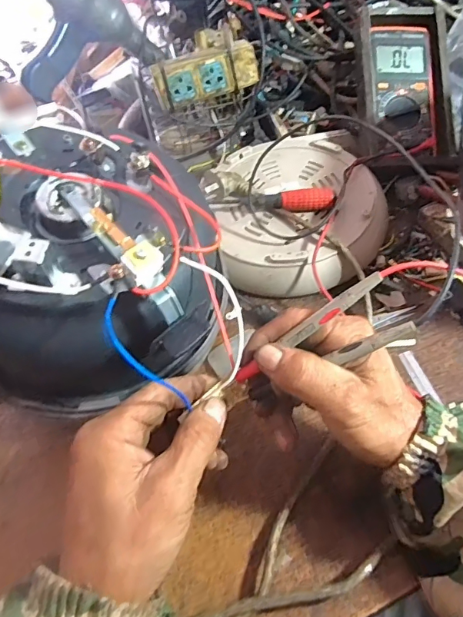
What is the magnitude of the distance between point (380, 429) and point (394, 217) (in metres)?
0.33

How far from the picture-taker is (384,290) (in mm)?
452

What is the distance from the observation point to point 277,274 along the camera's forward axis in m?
0.44

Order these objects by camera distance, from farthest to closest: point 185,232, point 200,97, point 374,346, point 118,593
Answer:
point 200,97, point 185,232, point 374,346, point 118,593

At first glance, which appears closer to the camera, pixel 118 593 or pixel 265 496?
pixel 118 593

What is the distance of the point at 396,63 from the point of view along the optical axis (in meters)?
0.51

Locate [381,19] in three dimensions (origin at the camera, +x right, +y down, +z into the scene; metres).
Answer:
(0.189, -0.366, 0.509)

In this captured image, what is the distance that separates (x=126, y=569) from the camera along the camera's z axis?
0.24m

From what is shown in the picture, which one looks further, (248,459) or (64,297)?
(248,459)

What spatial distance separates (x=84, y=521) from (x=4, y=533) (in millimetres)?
150

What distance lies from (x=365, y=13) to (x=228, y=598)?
0.60m

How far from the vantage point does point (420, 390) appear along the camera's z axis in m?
0.39

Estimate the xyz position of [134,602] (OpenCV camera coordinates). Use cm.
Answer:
(-4.5, 14.0, 24.2)

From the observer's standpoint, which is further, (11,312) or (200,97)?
(200,97)

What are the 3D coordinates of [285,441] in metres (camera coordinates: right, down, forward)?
(0.036, 0.083, 0.298)

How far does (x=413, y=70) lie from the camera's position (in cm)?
50.8

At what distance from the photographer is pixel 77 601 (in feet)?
0.78

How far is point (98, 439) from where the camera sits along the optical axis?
0.27 metres

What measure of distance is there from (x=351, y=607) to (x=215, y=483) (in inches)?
4.70

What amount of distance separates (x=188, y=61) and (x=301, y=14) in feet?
0.81

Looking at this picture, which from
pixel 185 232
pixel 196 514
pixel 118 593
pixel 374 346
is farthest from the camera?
pixel 196 514

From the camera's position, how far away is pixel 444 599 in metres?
0.28

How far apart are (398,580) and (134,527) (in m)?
0.18
